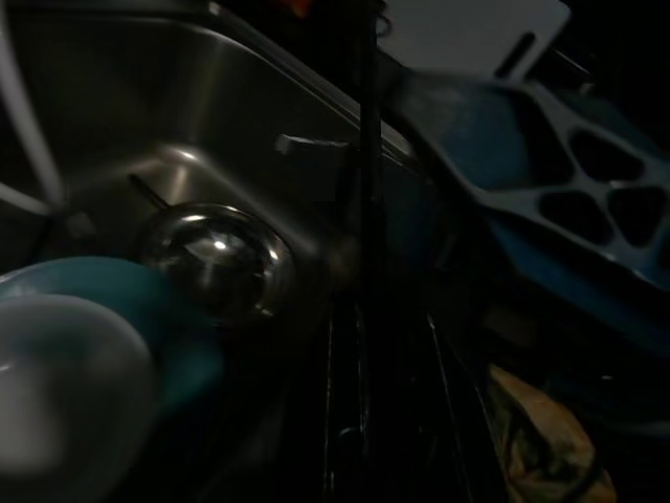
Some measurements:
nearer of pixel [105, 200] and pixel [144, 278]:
pixel [144, 278]
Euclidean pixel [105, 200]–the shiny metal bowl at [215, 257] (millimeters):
149
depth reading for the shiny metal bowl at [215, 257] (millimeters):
462
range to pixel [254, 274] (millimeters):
470
